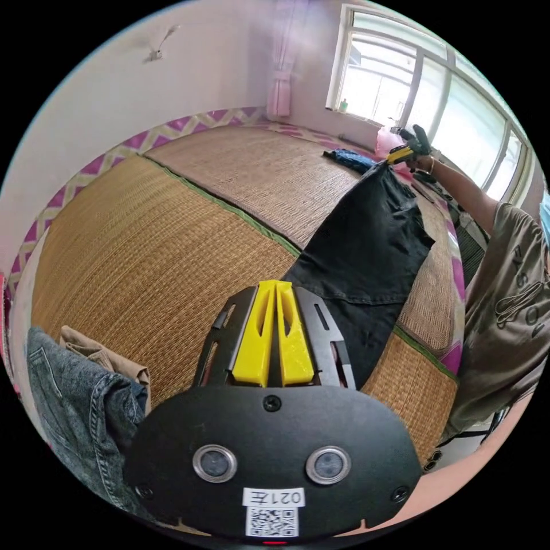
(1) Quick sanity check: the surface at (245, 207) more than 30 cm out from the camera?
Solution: yes
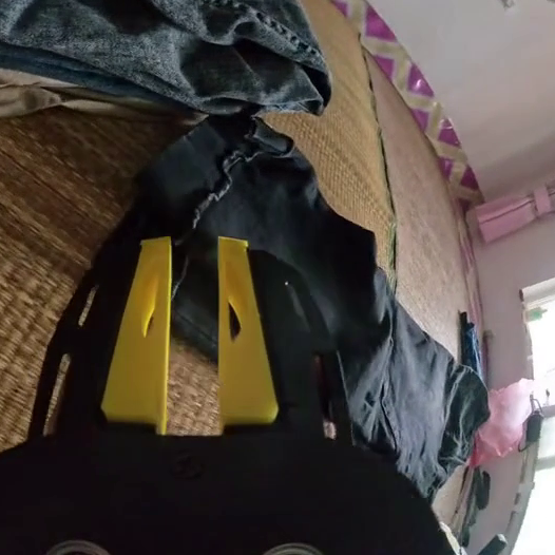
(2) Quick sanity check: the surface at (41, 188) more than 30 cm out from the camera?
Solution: no
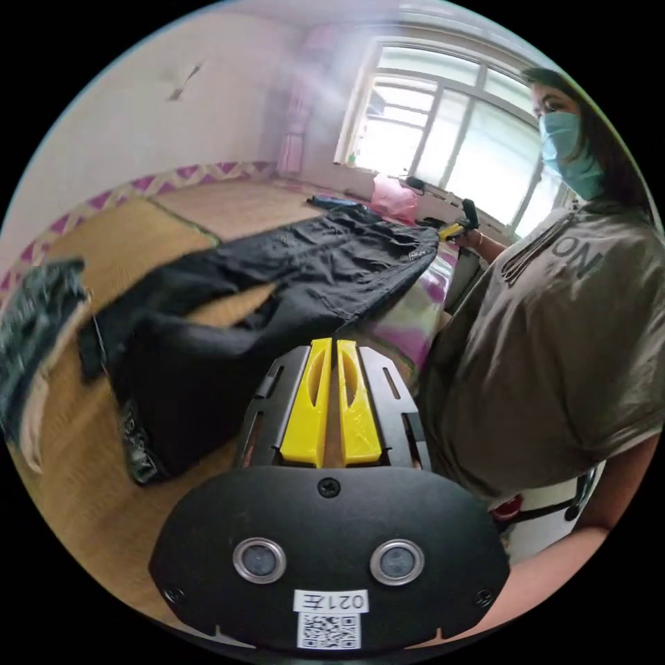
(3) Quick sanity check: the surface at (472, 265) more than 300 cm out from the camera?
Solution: no
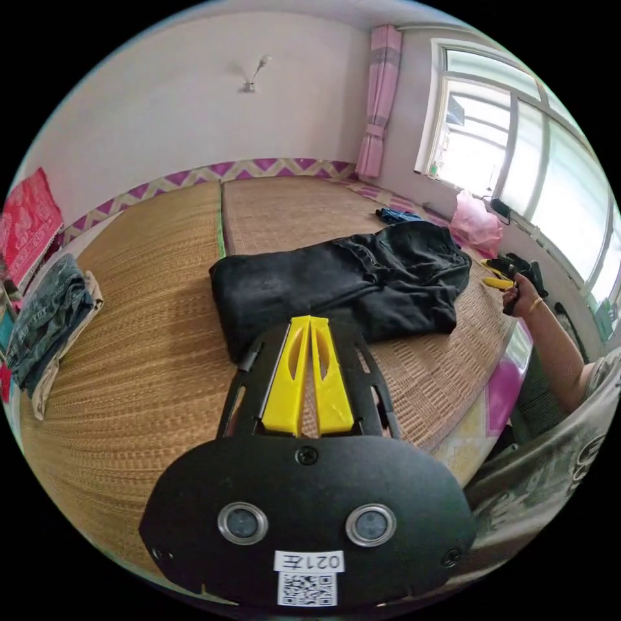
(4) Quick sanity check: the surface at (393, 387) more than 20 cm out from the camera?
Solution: yes
